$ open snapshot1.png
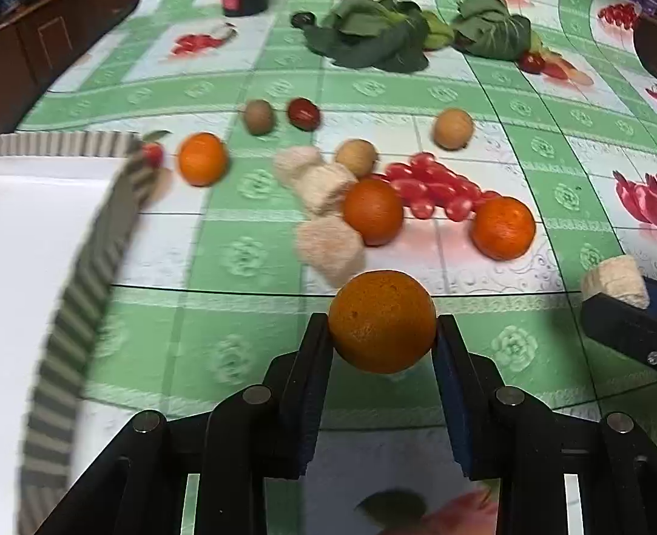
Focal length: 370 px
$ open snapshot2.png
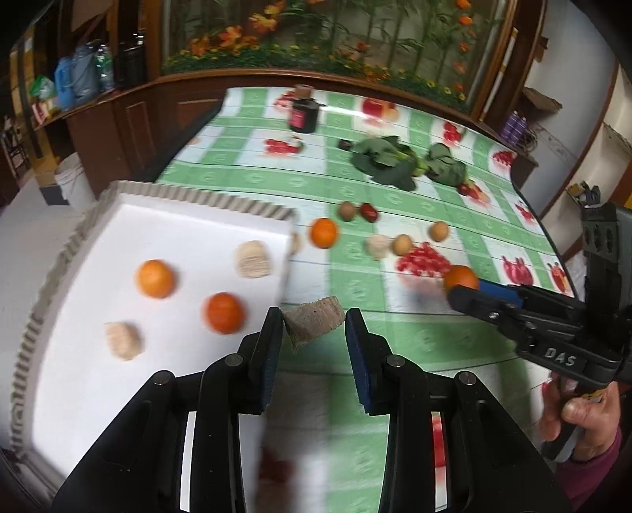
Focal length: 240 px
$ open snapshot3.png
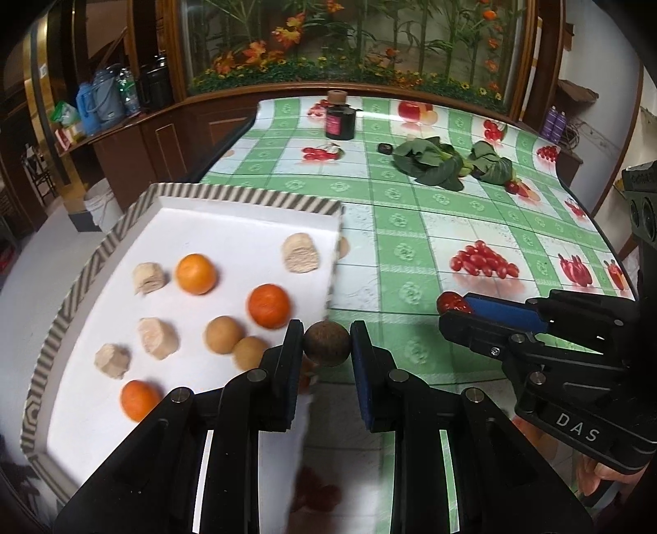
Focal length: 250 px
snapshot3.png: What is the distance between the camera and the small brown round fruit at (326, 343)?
Roughly 4.4 in
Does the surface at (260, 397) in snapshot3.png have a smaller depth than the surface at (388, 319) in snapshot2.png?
Yes
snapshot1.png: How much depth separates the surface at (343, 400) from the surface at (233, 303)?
Roughly 0.9 in
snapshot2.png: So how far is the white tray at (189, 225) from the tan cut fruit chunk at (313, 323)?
Roughly 7.5 in
